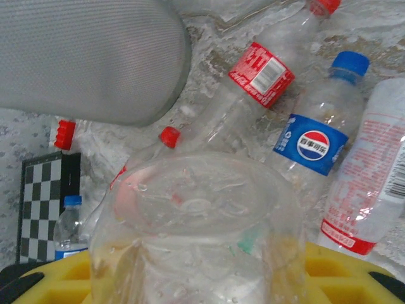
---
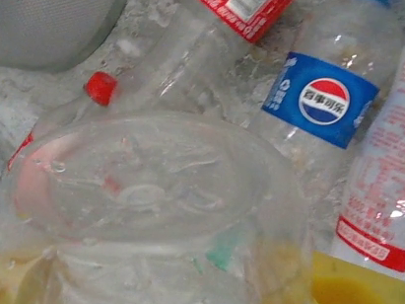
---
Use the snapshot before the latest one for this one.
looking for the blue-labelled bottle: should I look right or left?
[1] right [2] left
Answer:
1
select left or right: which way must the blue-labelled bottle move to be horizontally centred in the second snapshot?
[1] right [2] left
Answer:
2
